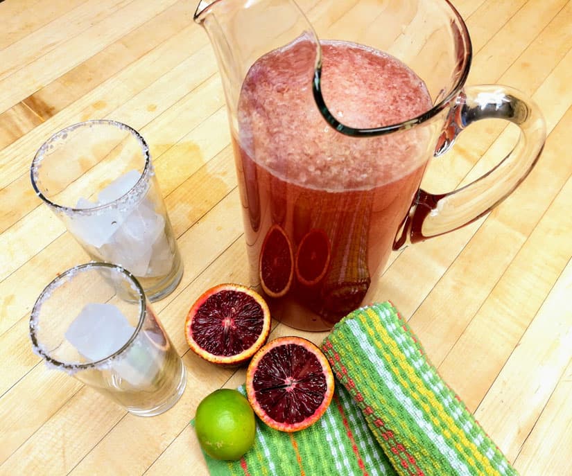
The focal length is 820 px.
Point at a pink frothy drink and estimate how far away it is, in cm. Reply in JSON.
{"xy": [324, 176], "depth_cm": 46.4}
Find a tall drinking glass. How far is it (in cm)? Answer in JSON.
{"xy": [111, 200], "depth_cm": 56.9}
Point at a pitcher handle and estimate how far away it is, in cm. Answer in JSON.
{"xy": [491, 181], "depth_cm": 52.0}
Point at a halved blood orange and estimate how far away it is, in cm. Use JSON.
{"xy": [289, 384], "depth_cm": 56.0}
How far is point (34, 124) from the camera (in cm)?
68.9
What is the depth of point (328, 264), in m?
0.536
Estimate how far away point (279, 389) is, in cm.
56.0
